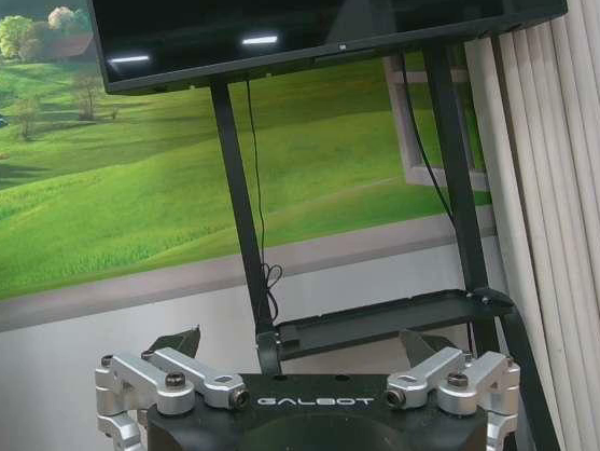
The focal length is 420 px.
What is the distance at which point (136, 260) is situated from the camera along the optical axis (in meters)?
1.083

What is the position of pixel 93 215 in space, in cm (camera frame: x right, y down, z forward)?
(-54.1, -2.7, 107.7)

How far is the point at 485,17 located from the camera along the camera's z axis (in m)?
0.899

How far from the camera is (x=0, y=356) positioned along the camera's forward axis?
3.480 ft

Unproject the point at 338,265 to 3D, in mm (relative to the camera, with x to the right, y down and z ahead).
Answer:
(101, 107, 1115)

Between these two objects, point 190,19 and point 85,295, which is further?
point 85,295

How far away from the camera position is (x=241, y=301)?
43.28 inches

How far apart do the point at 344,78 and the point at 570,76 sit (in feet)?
1.708

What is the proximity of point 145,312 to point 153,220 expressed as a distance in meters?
0.243

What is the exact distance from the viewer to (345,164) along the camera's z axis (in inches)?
43.94

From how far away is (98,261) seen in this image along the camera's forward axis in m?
1.078

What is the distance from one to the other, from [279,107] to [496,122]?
524 millimetres

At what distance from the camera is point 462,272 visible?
1.045 metres

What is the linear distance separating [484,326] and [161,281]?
2.673ft

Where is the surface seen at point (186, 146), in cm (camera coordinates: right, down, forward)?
(-29.5, -20.6, 109.3)

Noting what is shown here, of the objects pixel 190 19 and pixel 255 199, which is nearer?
pixel 190 19

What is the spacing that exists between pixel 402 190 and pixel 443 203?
0.358 ft

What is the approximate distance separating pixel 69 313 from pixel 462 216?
102.7 cm

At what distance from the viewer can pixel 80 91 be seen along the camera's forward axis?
1078 millimetres

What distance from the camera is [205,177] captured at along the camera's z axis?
109.5 centimetres
